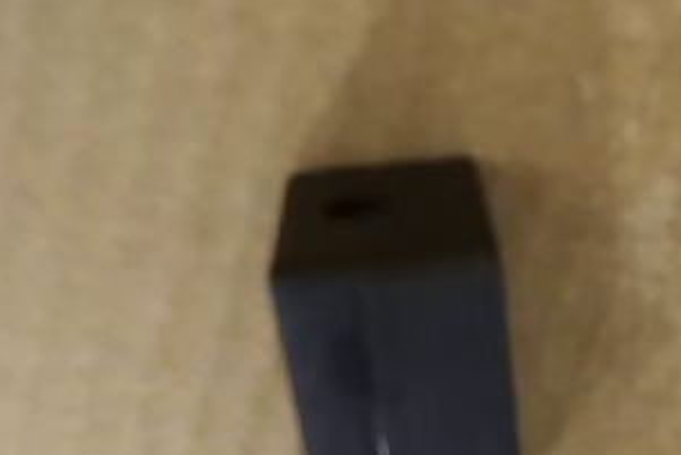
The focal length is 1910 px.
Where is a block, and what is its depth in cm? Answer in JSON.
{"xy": [406, 372], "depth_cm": 13.2}
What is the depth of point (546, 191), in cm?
14.8
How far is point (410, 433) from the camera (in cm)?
13.5
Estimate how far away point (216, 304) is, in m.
0.15
